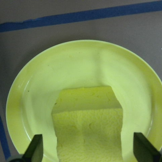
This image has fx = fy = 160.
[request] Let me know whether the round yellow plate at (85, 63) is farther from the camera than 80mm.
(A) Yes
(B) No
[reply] (A)
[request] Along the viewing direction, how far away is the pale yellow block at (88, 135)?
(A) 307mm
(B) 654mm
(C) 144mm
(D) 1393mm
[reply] (C)
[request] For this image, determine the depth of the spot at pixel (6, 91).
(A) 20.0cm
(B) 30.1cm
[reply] (A)
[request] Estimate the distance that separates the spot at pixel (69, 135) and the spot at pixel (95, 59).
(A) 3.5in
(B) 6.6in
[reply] (A)
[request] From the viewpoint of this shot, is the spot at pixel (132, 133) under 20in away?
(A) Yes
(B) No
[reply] (A)
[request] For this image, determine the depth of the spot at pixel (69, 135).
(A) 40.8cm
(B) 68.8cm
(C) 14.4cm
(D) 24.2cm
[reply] (C)
